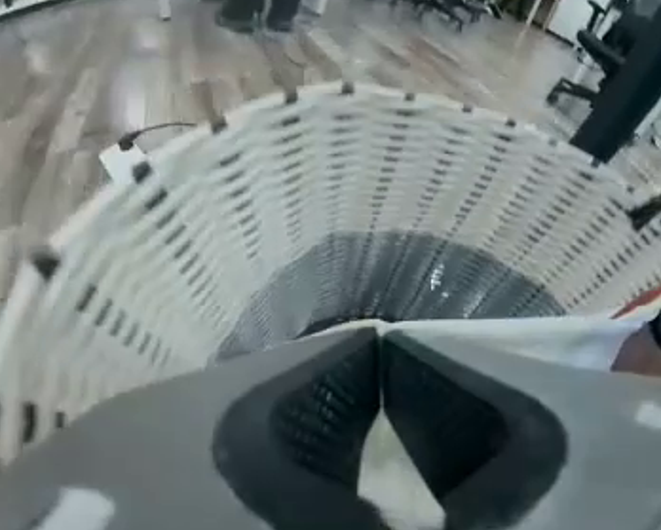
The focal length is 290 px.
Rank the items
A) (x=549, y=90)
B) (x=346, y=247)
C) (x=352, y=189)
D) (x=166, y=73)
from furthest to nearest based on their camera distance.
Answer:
(x=549, y=90) → (x=166, y=73) → (x=346, y=247) → (x=352, y=189)

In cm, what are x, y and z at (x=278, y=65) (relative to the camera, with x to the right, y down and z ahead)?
(-21.6, -71.3, 88.0)

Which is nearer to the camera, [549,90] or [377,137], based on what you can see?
[377,137]

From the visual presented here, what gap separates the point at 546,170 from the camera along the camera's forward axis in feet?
0.60

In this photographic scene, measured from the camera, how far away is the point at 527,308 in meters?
0.28

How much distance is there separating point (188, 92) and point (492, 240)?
3.025 feet

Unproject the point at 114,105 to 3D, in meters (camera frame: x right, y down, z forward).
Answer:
(-0.665, -0.424, 0.675)

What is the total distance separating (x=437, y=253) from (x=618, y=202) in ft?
0.58

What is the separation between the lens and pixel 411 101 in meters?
0.16

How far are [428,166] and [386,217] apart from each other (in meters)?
0.06

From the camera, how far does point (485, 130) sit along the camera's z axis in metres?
0.17

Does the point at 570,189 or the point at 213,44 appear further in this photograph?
the point at 213,44

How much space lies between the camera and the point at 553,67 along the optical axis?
164.6 centimetres

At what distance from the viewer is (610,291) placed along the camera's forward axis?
19.9 centimetres

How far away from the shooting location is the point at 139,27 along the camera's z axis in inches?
36.87

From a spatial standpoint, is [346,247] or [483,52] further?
[483,52]

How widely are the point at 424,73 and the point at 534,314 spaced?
3.956ft

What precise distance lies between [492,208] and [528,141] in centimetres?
7.0

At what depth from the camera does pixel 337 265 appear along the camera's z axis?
287mm

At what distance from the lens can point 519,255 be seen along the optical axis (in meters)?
0.25

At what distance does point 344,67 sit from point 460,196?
1014 mm

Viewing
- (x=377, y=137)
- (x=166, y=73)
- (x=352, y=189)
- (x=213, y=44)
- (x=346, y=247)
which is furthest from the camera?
(x=213, y=44)

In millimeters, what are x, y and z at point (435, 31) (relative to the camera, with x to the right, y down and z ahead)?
(709, -1602, 1455)
